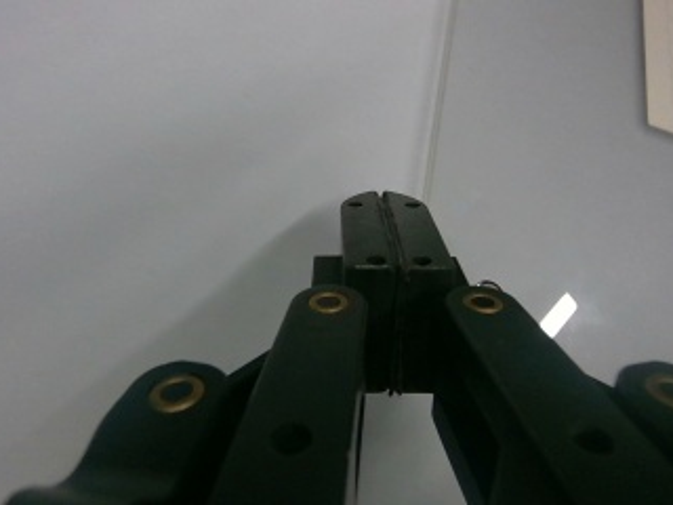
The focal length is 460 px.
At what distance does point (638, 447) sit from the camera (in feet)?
0.16

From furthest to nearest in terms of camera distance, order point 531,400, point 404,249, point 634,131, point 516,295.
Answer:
1. point 634,131
2. point 516,295
3. point 404,249
4. point 531,400

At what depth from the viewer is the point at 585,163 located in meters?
0.13

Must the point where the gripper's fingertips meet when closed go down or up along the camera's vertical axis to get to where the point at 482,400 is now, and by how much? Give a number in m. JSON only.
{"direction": "down", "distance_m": 0.025}

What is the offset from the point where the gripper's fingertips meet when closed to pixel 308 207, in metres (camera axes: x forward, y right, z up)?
(0.004, -0.015, 0.006)

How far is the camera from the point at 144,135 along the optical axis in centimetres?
10.9

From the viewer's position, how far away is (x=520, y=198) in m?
0.12

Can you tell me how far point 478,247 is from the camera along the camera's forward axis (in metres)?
0.11

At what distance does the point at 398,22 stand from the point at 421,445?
11.8cm

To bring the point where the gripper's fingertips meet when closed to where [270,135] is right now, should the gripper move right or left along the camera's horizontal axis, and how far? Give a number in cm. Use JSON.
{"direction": "left", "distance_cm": 2.5}

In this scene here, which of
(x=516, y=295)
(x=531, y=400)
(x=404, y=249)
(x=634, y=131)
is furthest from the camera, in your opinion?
(x=634, y=131)

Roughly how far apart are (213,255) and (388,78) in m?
0.07

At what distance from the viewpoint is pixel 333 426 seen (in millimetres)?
53

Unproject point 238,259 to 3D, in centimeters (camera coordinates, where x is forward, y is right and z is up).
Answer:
(10.4, -2.2, -0.2)

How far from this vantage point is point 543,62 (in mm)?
144

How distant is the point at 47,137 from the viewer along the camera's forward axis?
0.341ft

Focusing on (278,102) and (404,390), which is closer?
(404,390)

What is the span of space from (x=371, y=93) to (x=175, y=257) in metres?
0.07

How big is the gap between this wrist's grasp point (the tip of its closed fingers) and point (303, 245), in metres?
0.02

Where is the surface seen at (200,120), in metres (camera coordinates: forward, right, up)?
(0.113, -0.033, 0.032)

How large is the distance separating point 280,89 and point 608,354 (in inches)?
4.22

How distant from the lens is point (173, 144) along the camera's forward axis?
4.33 inches

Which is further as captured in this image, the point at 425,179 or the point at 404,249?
the point at 425,179

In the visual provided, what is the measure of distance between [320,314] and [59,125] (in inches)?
3.13

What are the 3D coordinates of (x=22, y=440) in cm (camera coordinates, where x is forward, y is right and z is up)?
(8.5, -5.7, -3.4)
